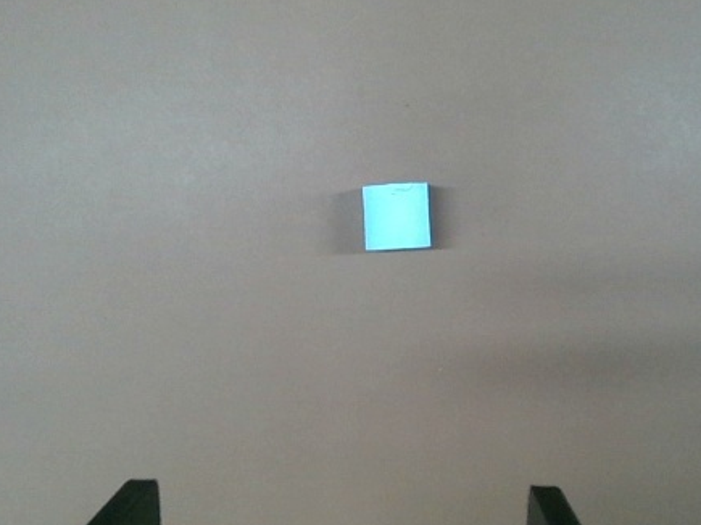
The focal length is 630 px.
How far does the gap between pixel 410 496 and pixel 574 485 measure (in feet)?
0.59

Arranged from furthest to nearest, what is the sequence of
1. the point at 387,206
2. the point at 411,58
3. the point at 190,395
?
the point at 190,395
the point at 411,58
the point at 387,206

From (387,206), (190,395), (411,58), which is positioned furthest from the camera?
(190,395)

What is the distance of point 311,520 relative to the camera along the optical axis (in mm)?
676

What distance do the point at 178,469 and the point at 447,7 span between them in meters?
0.56

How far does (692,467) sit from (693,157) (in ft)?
1.09

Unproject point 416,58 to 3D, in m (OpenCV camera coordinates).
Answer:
(0.066, -0.202, 0.625)

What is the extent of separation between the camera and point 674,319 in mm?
633

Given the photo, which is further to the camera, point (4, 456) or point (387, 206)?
point (4, 456)

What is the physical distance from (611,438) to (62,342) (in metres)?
0.59

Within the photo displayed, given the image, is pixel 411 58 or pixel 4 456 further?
pixel 4 456

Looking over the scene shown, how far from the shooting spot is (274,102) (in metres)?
0.64

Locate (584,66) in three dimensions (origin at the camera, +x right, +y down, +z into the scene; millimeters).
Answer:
(233, -195, 616)

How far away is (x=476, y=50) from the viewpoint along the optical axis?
0.62 meters

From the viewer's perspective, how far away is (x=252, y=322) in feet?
2.16

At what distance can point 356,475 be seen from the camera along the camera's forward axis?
2.192 feet

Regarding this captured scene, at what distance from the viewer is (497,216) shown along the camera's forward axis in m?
0.64

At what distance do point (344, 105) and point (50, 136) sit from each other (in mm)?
300

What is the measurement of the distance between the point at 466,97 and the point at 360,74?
0.11 metres

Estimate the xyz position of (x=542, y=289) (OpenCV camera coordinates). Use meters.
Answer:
(0.200, 0.028, 0.638)

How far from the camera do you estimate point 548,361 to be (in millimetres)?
645

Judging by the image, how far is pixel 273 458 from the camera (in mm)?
671
